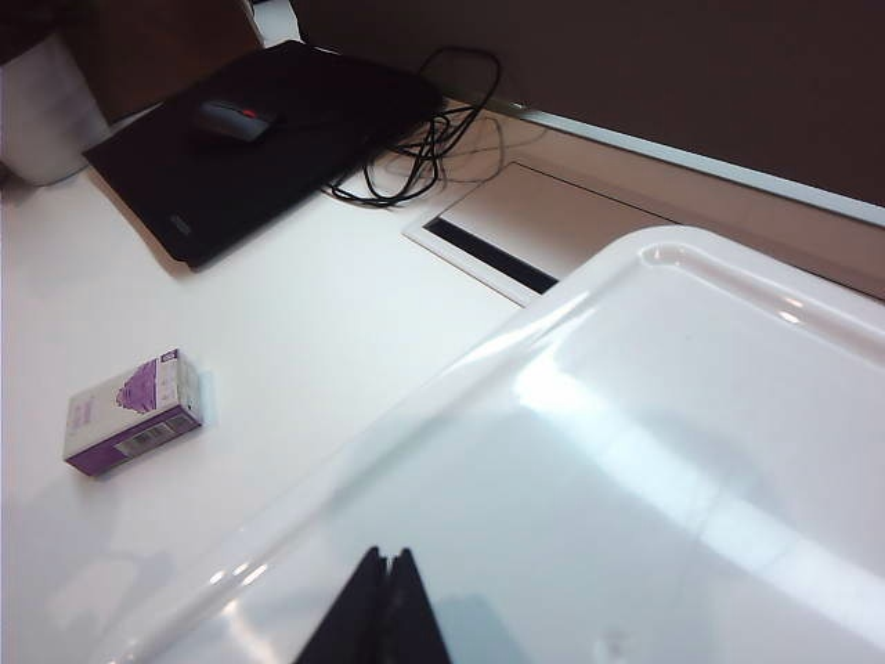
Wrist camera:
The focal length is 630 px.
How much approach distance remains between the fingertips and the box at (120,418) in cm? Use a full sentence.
Moving straight along its axis, the tool tip reaches the level of the box after 21.8 centimeters.
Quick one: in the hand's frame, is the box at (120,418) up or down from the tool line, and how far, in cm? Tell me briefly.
Move 15.2 centimeters down.
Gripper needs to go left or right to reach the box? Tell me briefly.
The box is positioned to the gripper's left.
